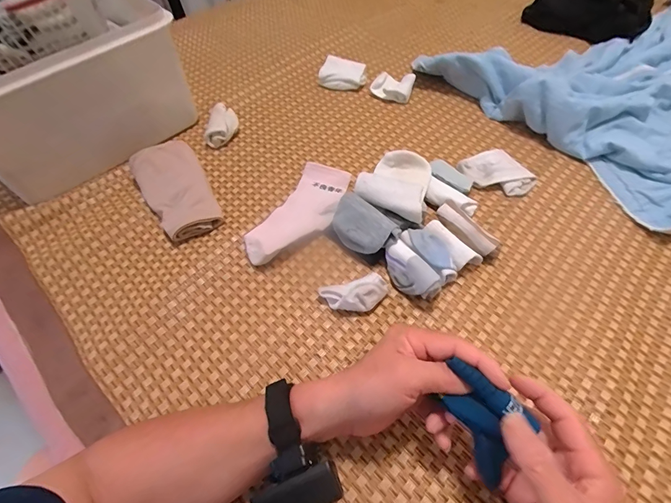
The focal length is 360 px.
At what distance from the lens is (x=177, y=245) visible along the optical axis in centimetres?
52.4

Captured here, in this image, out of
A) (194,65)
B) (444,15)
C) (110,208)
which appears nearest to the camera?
(110,208)

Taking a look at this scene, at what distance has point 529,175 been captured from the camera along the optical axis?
56.2 cm

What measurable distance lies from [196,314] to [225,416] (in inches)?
6.62

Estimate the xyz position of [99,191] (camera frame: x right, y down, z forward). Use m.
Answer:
(-0.384, -0.098, 0.589)

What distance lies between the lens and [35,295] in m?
0.500

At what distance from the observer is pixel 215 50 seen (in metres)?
0.861

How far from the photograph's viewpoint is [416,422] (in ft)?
1.222

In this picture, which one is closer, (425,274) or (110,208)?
(425,274)

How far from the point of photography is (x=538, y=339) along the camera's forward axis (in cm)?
42.0

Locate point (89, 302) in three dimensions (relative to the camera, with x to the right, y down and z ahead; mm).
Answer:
(-323, 67, 476)

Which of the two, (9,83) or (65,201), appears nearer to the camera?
(9,83)

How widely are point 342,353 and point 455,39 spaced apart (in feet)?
2.652

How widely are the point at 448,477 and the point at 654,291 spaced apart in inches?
14.06

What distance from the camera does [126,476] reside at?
0.302m

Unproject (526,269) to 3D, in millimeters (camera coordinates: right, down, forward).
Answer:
(253, 24, 479)

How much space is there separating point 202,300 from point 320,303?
155 mm

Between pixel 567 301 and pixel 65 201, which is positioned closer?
pixel 567 301

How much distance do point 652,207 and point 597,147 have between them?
0.123 meters

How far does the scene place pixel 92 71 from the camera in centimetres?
48.3

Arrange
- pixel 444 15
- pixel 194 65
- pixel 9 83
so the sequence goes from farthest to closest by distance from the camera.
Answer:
1. pixel 444 15
2. pixel 194 65
3. pixel 9 83

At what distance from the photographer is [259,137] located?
25.95 inches

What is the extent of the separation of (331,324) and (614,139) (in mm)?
543
